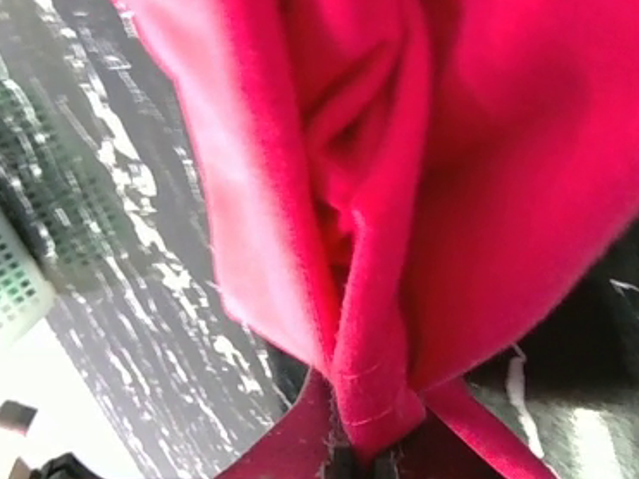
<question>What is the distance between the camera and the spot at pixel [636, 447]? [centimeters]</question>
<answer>around 18.8 cm</answer>
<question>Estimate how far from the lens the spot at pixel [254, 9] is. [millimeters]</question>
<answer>around 105 mm</answer>
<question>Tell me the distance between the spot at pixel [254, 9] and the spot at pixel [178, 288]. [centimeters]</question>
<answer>around 33.1 cm</answer>
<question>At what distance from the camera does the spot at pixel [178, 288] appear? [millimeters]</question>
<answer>around 420 mm</answer>
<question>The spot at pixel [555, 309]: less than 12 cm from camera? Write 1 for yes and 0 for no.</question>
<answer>0</answer>
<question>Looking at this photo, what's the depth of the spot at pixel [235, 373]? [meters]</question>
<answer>around 0.420 m</answer>
